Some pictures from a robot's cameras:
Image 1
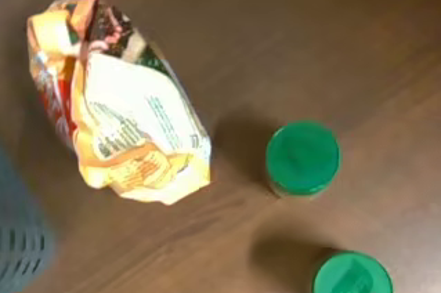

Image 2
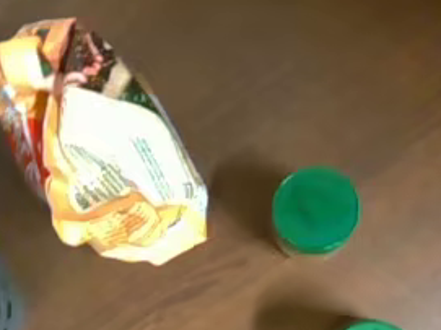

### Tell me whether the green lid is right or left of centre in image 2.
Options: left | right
right

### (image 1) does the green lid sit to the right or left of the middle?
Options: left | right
right

